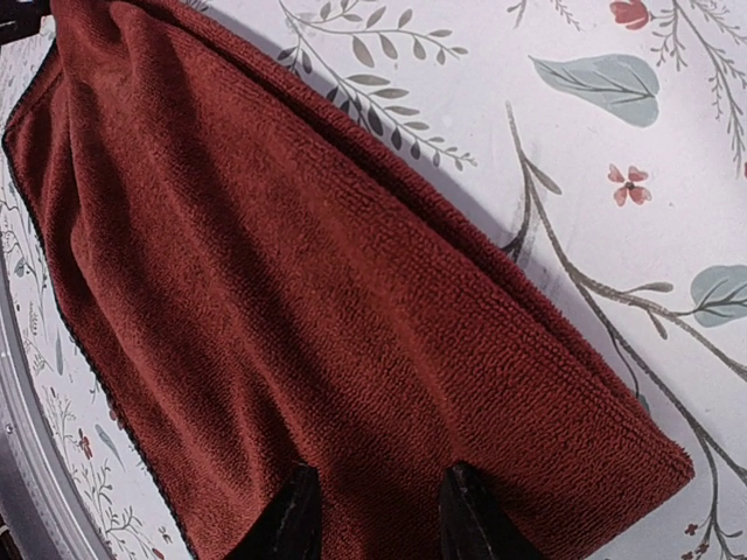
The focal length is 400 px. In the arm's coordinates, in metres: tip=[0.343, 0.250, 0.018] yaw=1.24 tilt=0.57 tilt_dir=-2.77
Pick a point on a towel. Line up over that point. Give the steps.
Towel: at (278, 302)
Where the gripper would land: (382, 479)
Error right in the image ≈ -0.028 m
Error up in the image ≈ 0.045 m
Image right, in the arm's axes = (cos(yaw), sin(yaw)) = (cos(1.24), sin(1.24)) = (0.325, 0.946)
Image up, in the arm's axes = (-sin(yaw), cos(yaw)) = (-0.946, 0.325)
Move = error right · image right + error up · image up = -0.028 · (0.325, 0.946) + 0.045 · (-0.946, 0.325) = (-0.052, -0.012) m
Target = tip + move = (0.343, 0.250) + (-0.052, -0.012) = (0.291, 0.238) m
Distance to move = √((-0.052)² + (-0.012)²) = 0.053 m
Lined up before moving (within 0.02 m)? 0.053 ≥ 0.02, so no
